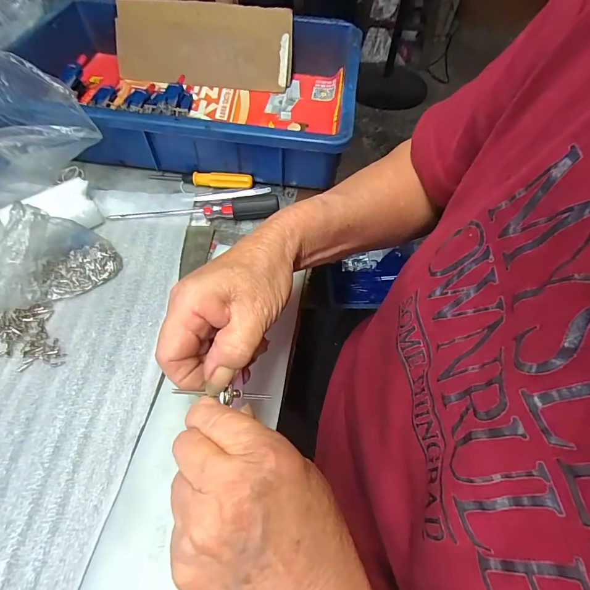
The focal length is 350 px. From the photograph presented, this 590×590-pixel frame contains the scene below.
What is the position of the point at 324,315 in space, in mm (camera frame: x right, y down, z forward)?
(39, 27, 469)

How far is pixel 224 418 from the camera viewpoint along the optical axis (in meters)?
0.17

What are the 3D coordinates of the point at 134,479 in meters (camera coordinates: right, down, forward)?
(-0.107, 0.123, 0.237)

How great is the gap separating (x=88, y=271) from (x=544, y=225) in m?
0.34

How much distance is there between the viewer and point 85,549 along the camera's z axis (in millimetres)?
217

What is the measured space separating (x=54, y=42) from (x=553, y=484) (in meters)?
0.70

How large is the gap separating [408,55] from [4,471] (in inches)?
106.41

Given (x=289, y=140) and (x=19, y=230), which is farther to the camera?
(x=289, y=140)

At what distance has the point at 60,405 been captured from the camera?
10.50 inches

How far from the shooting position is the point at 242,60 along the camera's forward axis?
51.2 centimetres

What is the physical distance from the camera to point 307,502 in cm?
14.8

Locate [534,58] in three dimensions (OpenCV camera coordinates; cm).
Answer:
(11.4, -11.3, 16.9)

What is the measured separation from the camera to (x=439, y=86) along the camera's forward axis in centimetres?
209.8

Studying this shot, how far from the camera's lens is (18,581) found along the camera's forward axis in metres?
0.21

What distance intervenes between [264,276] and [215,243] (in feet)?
0.60

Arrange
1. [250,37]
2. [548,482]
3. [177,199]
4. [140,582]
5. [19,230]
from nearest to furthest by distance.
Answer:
[548,482] < [140,582] < [19,230] < [177,199] < [250,37]

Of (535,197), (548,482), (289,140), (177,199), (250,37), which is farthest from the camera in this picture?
(250,37)

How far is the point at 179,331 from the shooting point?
0.18m

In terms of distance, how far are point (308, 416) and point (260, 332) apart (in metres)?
0.28

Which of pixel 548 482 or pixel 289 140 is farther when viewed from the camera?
pixel 289 140

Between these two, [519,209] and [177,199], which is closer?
[519,209]

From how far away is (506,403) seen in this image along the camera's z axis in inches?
5.37

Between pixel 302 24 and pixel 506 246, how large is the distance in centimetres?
50.3
